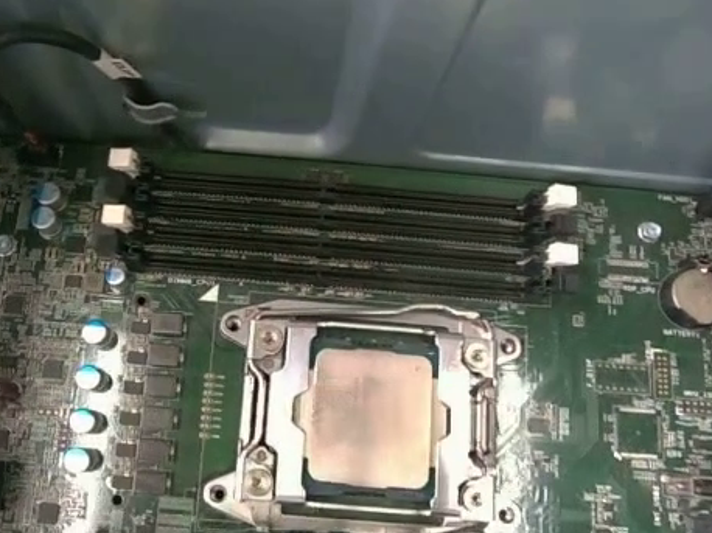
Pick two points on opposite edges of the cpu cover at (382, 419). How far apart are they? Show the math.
Physical size ≈ 8.4 cm
Edges: (241, 406), (498, 431)
Size in pixels = √((498 − 241)² + (431 − 406)²) = 258 px
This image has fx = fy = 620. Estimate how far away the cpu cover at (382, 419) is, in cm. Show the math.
Depth = focal length × physical size / size in pixels = 620 × 8.4 / 258 = 20.2 cm
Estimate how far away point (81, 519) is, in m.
0.20
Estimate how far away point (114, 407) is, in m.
0.20
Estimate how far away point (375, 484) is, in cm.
19.3
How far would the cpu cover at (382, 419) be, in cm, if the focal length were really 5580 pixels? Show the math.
Depth = focal length × physical size / size in pixels = 5580 × 8.4 / 258 = 181.7 cm
